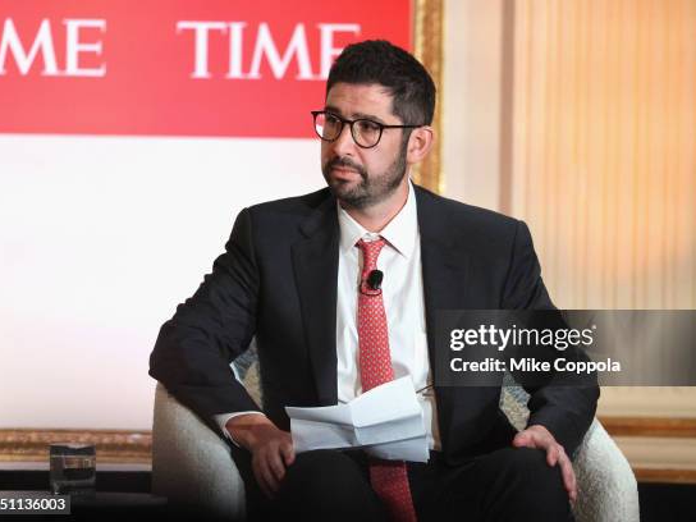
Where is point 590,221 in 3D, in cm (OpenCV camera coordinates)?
(87, -14, 892)

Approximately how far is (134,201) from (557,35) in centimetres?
162

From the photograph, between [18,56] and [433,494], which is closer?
[433,494]

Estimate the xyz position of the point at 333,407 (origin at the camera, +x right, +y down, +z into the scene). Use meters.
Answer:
(-0.02, 0.25, 4.22)

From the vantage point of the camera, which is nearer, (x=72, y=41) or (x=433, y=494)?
(x=433, y=494)

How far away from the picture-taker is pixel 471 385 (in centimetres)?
478

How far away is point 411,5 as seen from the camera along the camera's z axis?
8889mm

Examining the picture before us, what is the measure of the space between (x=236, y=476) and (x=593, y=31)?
4.87m

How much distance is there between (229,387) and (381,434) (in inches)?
12.4

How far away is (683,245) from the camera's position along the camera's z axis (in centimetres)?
889

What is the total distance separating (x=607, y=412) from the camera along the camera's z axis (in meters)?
8.85

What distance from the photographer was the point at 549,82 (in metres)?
8.89

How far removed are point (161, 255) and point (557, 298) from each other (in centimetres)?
142

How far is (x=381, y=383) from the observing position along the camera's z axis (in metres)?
4.74

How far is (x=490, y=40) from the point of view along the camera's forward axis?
8926 millimetres

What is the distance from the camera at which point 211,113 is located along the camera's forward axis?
8855 millimetres

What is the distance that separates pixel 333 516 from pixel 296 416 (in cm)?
27

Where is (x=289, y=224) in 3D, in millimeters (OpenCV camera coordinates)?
(-120, -75, 5126)

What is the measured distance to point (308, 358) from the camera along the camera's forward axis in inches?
189

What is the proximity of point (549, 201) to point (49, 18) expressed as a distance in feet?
6.18
